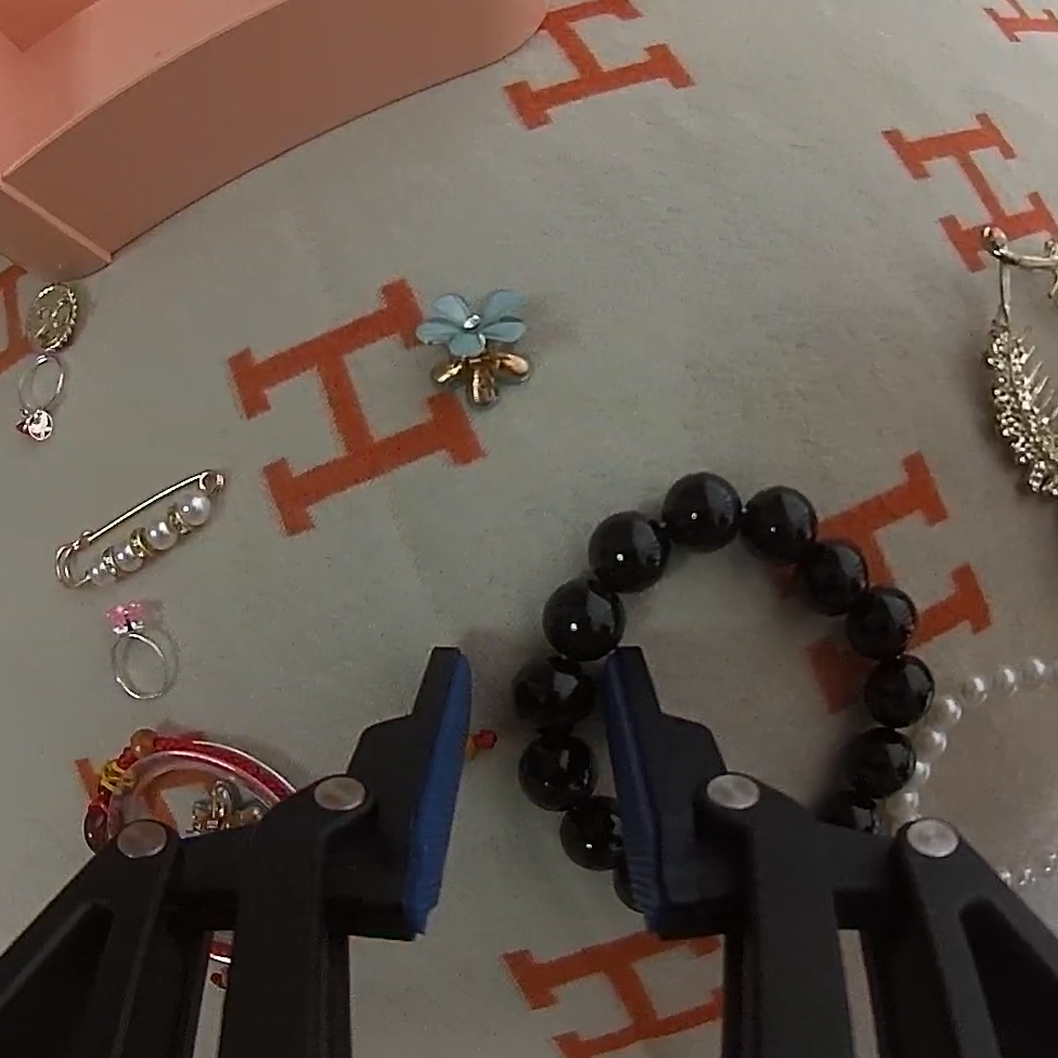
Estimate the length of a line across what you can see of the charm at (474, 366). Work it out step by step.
True size ~ 2.0 cm
Opposite edges: (470, 306), (478, 406)
Size in pixels = sqrt((478 - 470)**2 + (406 - 306)**2) = 100 px
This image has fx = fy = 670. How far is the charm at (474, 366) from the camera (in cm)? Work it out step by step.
Distance from the camera = focal length * true size / size in pixels = 670 * 2.0 / 100 = 13.4 cm
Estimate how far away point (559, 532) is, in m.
0.134
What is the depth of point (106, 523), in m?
0.137
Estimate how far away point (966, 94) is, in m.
0.144
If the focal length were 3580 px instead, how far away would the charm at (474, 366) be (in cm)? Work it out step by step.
Distance from the camera = focal length * true size / size in pixels = 3580 * 2.0 / 100 = 71.6 cm
